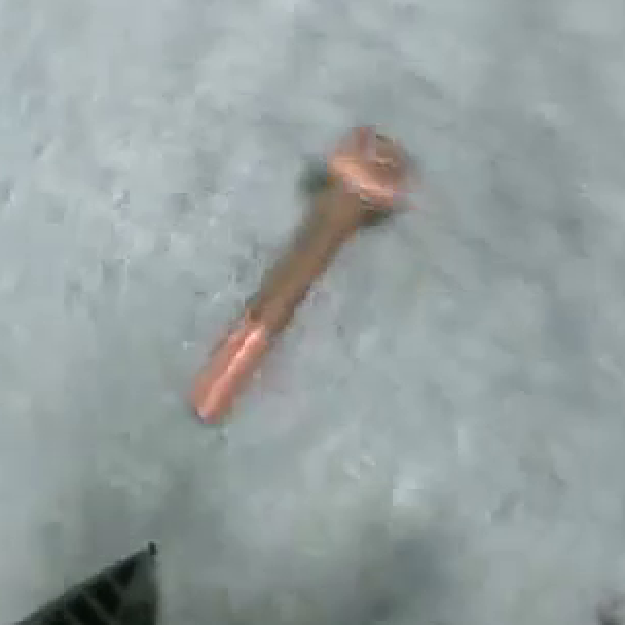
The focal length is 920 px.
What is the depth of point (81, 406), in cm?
25.1
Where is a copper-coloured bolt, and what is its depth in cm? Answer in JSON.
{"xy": [288, 290], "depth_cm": 20.7}
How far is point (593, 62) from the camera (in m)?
0.170
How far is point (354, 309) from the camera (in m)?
0.201
